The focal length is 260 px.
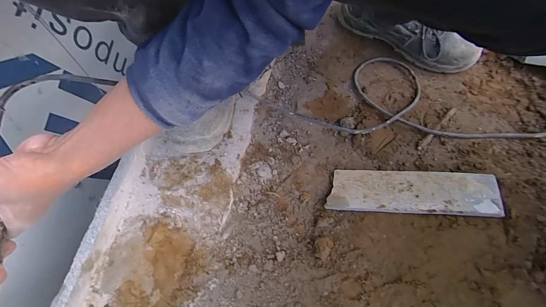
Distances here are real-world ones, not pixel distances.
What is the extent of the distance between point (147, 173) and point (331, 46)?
460 mm

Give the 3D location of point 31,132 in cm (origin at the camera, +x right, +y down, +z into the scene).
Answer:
(-41.5, -3.6, 44.1)

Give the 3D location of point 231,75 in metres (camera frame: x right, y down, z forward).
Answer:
(-0.035, -0.065, 0.214)

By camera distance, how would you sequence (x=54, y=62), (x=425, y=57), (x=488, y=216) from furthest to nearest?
(x=425, y=57), (x=54, y=62), (x=488, y=216)

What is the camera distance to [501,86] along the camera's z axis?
54.6cm

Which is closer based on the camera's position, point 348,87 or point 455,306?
point 455,306

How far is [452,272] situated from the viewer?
374 mm

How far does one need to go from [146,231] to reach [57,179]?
0.166m

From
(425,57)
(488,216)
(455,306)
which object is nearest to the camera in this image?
(455,306)

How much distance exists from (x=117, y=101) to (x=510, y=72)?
0.747 meters

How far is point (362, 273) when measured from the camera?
0.389 meters

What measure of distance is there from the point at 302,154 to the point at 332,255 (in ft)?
0.578

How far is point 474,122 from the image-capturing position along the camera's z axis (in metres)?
0.503

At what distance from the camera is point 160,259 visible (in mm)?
360

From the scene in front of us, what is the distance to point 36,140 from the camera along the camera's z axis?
25.3cm

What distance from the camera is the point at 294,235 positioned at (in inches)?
16.25

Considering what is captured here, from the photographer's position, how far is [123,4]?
0.724ft

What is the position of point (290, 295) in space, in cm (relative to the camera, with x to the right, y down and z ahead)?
(2.5, 20.3, 36.7)

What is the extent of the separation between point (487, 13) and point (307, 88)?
34.0 centimetres

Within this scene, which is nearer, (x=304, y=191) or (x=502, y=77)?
(x=304, y=191)

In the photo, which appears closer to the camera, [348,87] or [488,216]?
[488,216]

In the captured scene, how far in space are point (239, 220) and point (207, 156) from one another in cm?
11.4

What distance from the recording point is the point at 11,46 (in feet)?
1.312
